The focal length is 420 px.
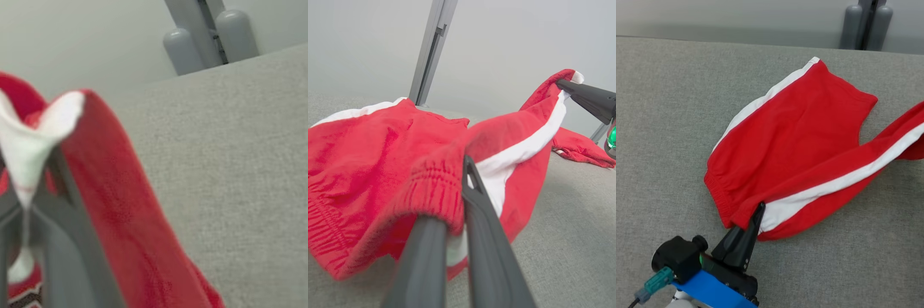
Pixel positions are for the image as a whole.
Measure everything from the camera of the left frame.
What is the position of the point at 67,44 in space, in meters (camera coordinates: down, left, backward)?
(-0.170, 0.129, -0.634)

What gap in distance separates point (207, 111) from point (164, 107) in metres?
0.035

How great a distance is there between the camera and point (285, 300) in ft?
0.646

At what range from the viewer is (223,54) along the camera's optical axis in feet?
2.128

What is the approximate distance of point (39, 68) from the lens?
0.670 m

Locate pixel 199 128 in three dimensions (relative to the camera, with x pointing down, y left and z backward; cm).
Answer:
(-1.7, -2.7, -28.8)

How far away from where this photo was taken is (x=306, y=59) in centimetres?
30.8

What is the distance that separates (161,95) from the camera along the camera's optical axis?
13.11 inches

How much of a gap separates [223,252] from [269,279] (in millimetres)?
24

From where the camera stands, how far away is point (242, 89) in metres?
0.305

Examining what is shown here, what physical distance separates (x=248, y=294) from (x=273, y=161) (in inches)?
2.99

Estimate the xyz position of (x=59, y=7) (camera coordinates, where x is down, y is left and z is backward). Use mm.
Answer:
(-211, 133, -586)

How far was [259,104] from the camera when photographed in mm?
288

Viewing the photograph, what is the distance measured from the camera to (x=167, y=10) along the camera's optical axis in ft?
1.937

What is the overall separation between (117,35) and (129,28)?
2.2 centimetres

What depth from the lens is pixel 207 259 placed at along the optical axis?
0.721 ft
